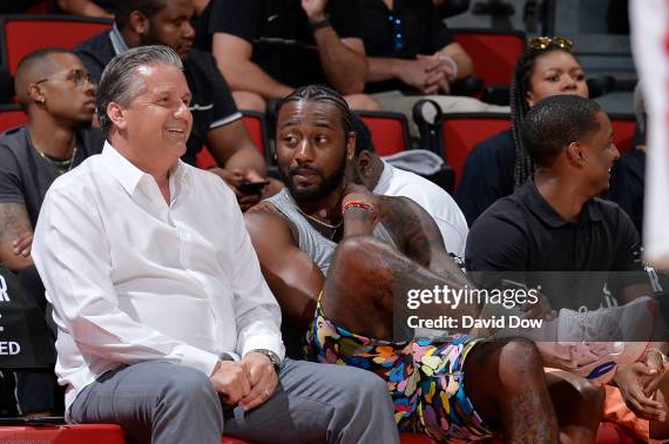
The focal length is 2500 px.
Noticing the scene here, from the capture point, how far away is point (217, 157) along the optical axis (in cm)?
874

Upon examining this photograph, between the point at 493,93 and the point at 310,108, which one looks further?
the point at 493,93

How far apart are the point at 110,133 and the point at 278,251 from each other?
2.04ft

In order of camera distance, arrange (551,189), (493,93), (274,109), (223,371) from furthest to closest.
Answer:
1. (493,93)
2. (274,109)
3. (551,189)
4. (223,371)

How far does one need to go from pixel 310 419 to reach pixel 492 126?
385 cm

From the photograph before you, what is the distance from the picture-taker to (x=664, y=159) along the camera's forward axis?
2.79 metres

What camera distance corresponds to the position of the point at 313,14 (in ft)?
32.2

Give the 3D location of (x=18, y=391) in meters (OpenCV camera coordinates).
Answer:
(-0.83, 0.45, 6.60)

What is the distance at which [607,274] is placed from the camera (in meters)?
6.99

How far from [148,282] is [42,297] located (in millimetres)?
754

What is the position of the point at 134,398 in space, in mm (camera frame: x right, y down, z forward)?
(-451, 398, 5641)

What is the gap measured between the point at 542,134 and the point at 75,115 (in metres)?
1.58

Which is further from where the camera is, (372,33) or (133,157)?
(372,33)

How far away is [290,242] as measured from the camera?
672 cm

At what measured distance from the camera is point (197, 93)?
8.74 m

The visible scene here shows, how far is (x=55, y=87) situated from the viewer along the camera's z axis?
7953 mm

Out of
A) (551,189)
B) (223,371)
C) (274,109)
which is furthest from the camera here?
(274,109)

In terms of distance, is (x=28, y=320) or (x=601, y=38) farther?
(x=601, y=38)

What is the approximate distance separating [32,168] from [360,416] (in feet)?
6.86

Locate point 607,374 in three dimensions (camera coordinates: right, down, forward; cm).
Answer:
(71, 39, 649)

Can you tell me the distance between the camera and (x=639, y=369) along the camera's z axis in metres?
6.45

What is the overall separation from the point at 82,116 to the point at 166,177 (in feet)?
5.23

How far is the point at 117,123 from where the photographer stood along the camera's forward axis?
627 centimetres
